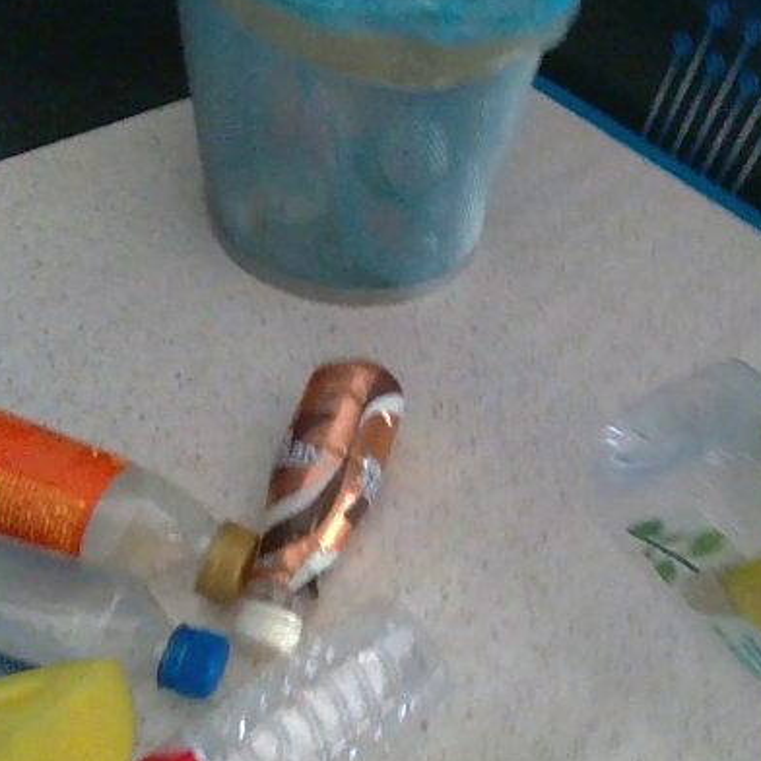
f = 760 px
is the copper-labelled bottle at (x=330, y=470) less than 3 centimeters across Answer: No.
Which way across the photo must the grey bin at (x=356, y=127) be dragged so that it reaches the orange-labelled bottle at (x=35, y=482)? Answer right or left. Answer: Left.
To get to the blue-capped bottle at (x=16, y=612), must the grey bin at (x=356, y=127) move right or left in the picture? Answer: Left.
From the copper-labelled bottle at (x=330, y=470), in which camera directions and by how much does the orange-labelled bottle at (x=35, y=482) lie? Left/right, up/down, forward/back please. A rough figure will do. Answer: Left by 13 centimeters, down by 0 centimeters, back by 4 centimeters.
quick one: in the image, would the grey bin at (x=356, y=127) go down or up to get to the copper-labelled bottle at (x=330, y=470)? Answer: Down.
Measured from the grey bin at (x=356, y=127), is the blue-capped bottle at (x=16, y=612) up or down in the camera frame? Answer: Down.
